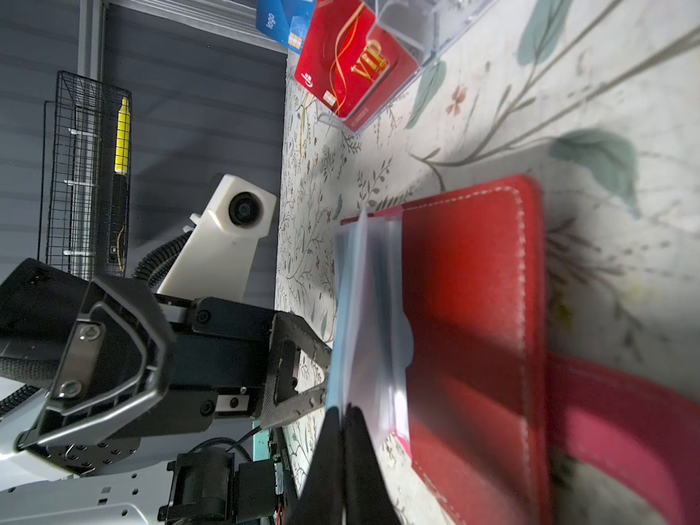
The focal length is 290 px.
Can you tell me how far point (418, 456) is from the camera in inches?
4.76

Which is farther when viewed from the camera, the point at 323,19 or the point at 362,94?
the point at 362,94

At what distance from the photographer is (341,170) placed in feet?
0.834

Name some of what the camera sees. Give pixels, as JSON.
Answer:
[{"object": "clear sleeve", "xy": [373, 318]}]

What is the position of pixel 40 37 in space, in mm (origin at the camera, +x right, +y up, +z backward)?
(-574, 391, -526)

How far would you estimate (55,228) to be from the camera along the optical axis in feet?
1.797

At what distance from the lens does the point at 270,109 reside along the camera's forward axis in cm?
68.1

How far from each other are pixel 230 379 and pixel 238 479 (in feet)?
1.008

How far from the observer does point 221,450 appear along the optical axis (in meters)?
0.409

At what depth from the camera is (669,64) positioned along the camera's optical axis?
0.192 ft

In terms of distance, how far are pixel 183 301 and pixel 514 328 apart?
0.558ft

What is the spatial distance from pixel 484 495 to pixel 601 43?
0.117m

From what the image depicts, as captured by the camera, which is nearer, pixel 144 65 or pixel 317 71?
pixel 317 71

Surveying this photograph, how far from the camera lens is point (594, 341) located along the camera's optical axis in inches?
2.73

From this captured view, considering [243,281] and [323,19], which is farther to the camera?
[243,281]

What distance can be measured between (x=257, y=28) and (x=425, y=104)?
0.133 m

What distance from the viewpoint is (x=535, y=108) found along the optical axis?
0.085 meters

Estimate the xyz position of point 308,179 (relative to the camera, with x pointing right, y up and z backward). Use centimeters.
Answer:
(-5.5, 10.1, -38.1)
